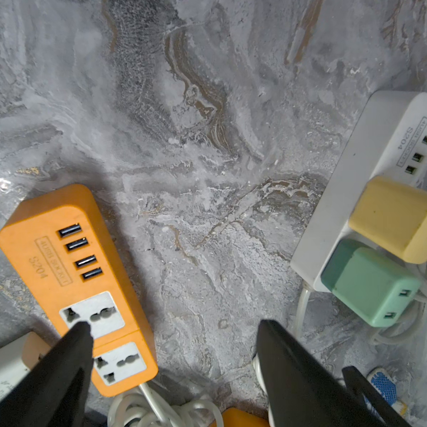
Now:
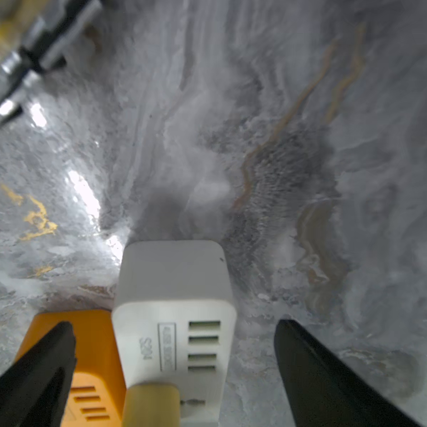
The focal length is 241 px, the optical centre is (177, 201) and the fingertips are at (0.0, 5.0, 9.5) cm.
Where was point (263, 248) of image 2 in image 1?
[152, 89]
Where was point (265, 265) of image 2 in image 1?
[160, 106]
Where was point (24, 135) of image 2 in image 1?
out of view
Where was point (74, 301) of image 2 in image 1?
[16, 191]
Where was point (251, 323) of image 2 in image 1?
[176, 175]
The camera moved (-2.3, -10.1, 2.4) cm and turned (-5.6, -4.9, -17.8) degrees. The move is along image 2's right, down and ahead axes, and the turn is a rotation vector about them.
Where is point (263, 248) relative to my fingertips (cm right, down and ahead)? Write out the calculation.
Same point in image 1: (152, 89)
Lens distortion: small
Corrected for the turn = (152, 89) rotated by (5.6, 4.9, 17.8) degrees = (213, 60)
Disparity in y = 60 - 248 = -188 px
Pixels from centre = 60 - 201 = -141 px
Depth = (focal length · move down - pixels from centre · move ahead) / disparity = (241 · (-10.1) - (-141) · 2.4) / (-188) = (-2434.1 - (-338.4)) / (-188) = -2095.7 / (-188) = 11.1 cm
Right of the camera = (x - centre x) · depth / focal length = (263 - 177) · 11.1 / 241 = 4.0 cm
Down from the camera = (y - centre y) · depth / focal length = (248 - 201) · 11.1 / 241 = 2.2 cm
Offset = (right, down, depth) - fingertips = (4.0, 2.2, 11.1) - (0.0, 5.0, 9.5) = (4.0, -2.8, 1.6) cm
Is that point where the fingertips would close? no
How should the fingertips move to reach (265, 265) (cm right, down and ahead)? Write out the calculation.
Same point in image 1: (160, 106)
Lens distortion: small
Corrected for the turn = (160, 106) rotated by (5.6, 4.9, 17.8) degrees = (215, 80)
Disparity in y = 80 - 265 = -185 px
Pixels from centre = 80 - 201 = -121 px
Depth = (focal length · move down - pixels from centre · move ahead) / disparity = (241 · (-10.1) - (-121) · 2.4) / (-185) = (-2434.1 - (-290.4)) / (-185) = -2143.7 / (-185) = 11.6 cm
Right of the camera ≈ 4.3 cm
Down from the camera ≈ 2.9 cm
Offset = (right, down, depth) - fingertips = (4.3, 2.9, 11.6) - (0.0, 5.0, 9.5) = (4.3, -2.1, 2.1) cm
Is that point where the fingertips would close? no
